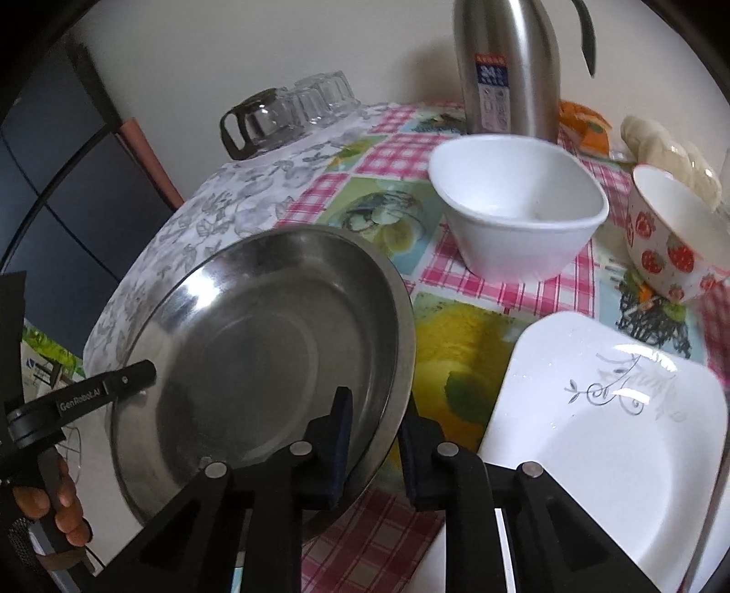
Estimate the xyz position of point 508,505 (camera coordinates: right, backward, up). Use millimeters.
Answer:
(40, -61, -53)

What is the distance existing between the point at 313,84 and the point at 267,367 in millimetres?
461

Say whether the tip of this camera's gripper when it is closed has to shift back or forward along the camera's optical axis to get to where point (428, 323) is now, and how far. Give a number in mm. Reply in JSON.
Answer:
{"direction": "forward", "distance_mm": 37}

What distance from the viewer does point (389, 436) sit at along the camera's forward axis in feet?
0.303

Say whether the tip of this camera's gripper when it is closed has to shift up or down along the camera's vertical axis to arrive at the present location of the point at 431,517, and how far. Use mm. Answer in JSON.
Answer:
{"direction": "down", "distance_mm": 59}

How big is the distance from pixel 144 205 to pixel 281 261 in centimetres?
126.1

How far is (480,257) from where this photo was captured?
151 millimetres

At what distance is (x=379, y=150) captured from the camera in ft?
0.973

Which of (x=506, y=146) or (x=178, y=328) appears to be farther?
(x=178, y=328)

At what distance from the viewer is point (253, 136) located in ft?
1.293

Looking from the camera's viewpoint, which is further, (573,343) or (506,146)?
(506,146)

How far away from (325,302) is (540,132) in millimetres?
305

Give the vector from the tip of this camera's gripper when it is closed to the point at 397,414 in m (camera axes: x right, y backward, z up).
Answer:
(0.009, 0.033, 0.003)

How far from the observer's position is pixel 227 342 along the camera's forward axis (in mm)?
192

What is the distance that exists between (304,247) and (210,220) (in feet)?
0.812

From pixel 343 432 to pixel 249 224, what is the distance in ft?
0.906

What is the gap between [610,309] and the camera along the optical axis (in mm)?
135

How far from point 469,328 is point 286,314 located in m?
0.120

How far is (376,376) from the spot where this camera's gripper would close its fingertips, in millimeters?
15

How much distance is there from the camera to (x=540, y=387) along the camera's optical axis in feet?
0.359

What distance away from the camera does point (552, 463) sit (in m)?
0.102

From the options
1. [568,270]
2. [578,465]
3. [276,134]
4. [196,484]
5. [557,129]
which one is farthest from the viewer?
[276,134]

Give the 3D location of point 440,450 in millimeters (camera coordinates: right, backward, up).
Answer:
(21, -74, -38)

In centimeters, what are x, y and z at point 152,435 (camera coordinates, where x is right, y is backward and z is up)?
(-16.1, -14.9, -8.4)

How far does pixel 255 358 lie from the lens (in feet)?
0.586

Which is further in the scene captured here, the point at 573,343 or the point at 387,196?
the point at 387,196

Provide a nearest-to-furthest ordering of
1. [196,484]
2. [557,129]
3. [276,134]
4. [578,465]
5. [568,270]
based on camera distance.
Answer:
[196,484]
[578,465]
[568,270]
[557,129]
[276,134]
